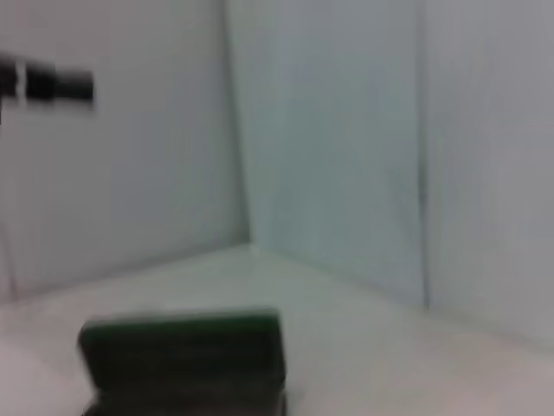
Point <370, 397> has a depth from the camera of 43 centimetres.
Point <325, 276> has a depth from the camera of 71 centimetres.
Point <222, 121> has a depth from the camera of 86 centimetres.
